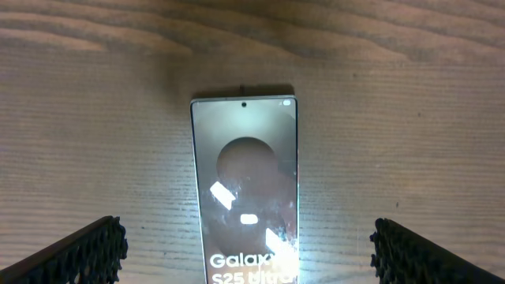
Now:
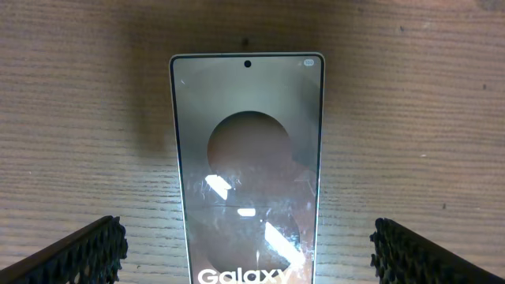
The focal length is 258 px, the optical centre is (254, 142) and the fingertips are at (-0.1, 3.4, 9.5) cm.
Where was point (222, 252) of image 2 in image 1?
[228, 240]
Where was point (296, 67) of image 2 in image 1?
[278, 106]
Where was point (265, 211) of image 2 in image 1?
[259, 209]
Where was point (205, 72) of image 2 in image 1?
[215, 110]
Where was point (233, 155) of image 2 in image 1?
[235, 169]
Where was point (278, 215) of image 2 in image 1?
[268, 212]
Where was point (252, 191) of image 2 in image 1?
[249, 195]
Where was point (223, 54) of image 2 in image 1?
[227, 98]
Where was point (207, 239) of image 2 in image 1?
[217, 231]
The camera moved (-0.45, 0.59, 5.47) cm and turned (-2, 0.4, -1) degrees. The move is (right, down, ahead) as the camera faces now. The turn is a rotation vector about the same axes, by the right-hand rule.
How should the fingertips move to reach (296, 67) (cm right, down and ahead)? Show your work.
In image 1: (278, 106)
Lens distortion: small
Corrected for the turn = (278, 106) rotated by (2, -0.4, 1) degrees = (277, 97)
Disparity in y = 97 − 67 = 30 px
Pixels from centre = 97 − 142 = -45 px
Depth = (focal length × move down − pixels from centre × move ahead) ÷ disparity = (258 × 0.59 − (-45) × 5.47) ÷ 30 = (152.22 − (-246.15)) ÷ 30 = 398.37 ÷ 30 = 13.3 cm
Right of the camera = (x − centre x) × depth ÷ focal length = (296 − 254) × 13.3 ÷ 258 = 2.2 cm
Down from the camera = (y − centre y) × depth ÷ focal length = (67 − 142) × 13.3 ÷ 258 = -3.9 cm
From the fingertips = (right, down, depth) − fingertips = (2.2, -3.9, 13.3) − (-0.1, 3.4, 9.5) = (2.3, -7.3, 3.8) cm
Between the fingers? no
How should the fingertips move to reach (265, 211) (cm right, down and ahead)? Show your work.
In image 1: (259, 209)
Lens distortion: small
Corrected for the turn = (259, 209) rotated by (2, -0.4, 1) degrees = (256, 200)
Disparity in y = 200 − 211 = -11 px
Pixels from centre = 200 − 142 = 58 px
Depth = (focal length × move down − pixels from centre × move ahead) ÷ disparity = (258 × 0.59 − 58 × 5.47) ÷ (-11) = (152.22 − 317.26) ÷ (-11) = -165.04 ÷ (-11) = 15.0 cm
Right of the camera = (x − centre x) × depth ÷ focal length = (265 − 254) × 15.0 ÷ 258 = 0.6 cm
Down from the camera = (y − centre y) × depth ÷ focal length = (211 − 142) × 15.0 ÷ 258 = 4.0 cm
From the fingertips = (right, down, depth) − fingertips = (0.6, 4.0, 15.0) − (-0.1, 3.4, 9.5) = (0.7, 0.6, 5.5) cm
Between the fingers? no
